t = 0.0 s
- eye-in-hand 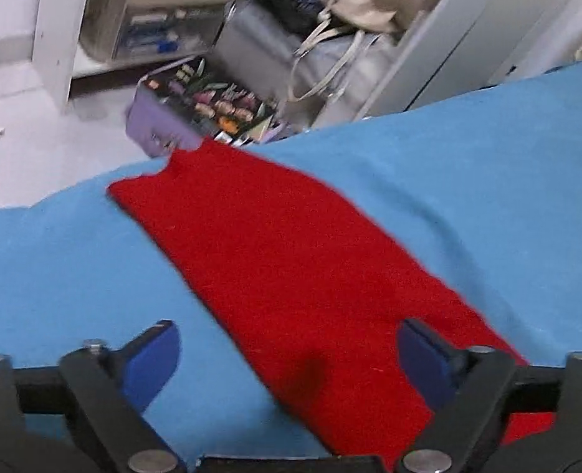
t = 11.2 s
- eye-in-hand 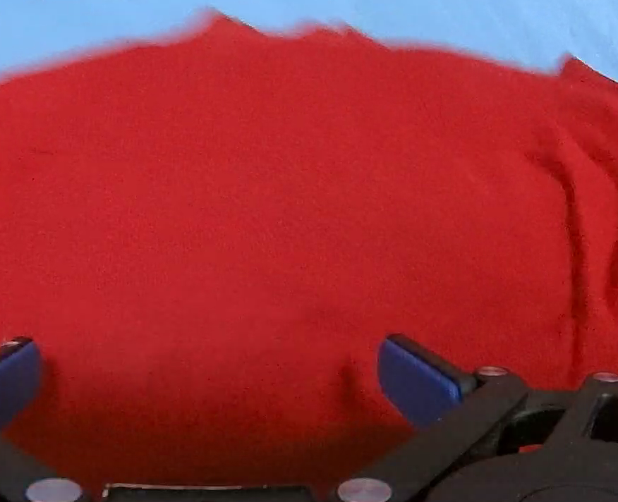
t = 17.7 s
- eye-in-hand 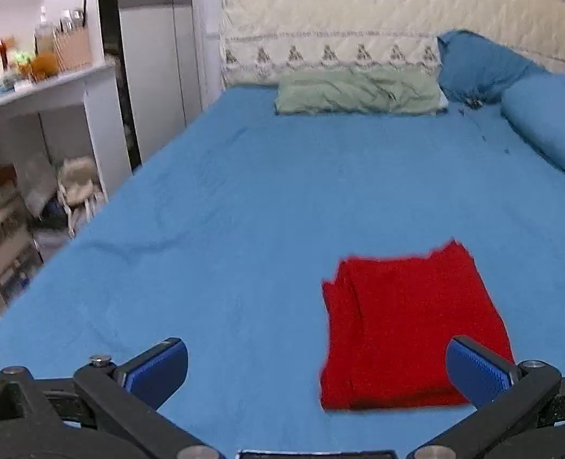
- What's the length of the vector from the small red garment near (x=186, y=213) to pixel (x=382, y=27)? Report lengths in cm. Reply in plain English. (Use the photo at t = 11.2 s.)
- A straight line from the small red garment near (x=186, y=213) to pixel (x=382, y=27) would be 18.1 centimetres long.
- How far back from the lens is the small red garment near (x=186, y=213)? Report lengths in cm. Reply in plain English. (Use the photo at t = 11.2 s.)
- Along the camera's viewing axis, the small red garment near (x=186, y=213) is 20.0 centimetres out.
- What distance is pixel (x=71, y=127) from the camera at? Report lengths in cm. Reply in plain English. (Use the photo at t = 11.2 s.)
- Along the camera's viewing axis, pixel (x=71, y=127) is 20.8 centimetres out.
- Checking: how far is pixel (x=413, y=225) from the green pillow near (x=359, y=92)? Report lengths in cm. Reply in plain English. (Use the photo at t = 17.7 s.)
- A string stretched from pixel (x=413, y=225) to the green pillow near (x=359, y=92) would measure 84.6 centimetres.
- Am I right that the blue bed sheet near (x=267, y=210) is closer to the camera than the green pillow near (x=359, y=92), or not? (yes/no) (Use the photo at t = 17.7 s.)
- Yes
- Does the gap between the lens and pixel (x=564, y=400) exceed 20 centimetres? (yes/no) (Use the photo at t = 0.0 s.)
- No
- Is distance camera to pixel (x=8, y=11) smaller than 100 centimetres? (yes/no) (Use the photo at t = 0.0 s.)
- Yes
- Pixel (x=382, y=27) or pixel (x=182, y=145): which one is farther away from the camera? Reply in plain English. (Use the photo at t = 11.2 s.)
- When pixel (x=382, y=27) and pixel (x=182, y=145) are compared by camera distance, the farther is pixel (x=382, y=27).
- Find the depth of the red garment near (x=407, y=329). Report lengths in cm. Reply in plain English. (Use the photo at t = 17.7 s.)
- The estimated depth of the red garment near (x=407, y=329) from the camera is 46.3 centimetres.
